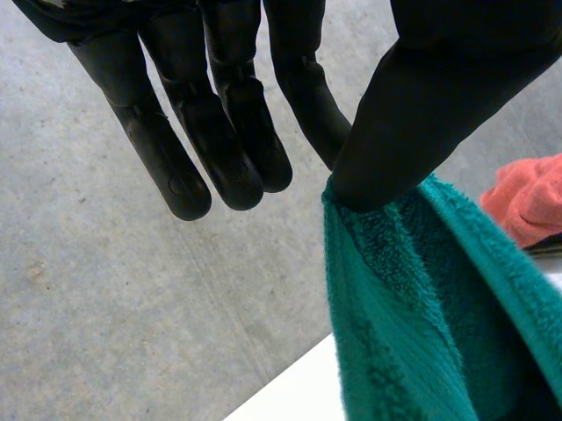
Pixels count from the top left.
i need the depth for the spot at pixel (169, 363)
About 637 millimeters

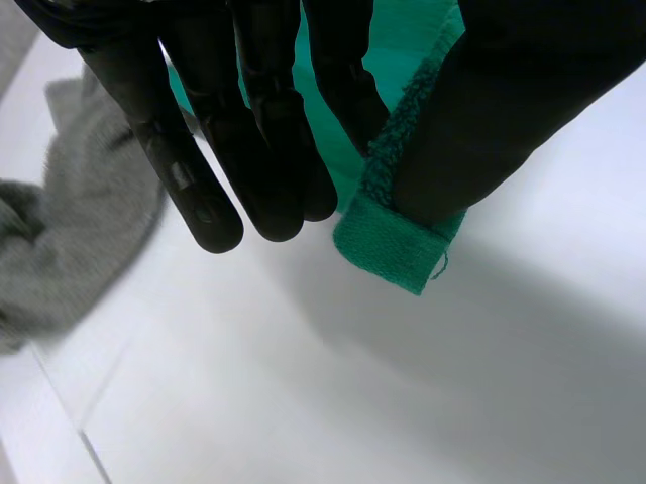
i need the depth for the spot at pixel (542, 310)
About 210 millimeters

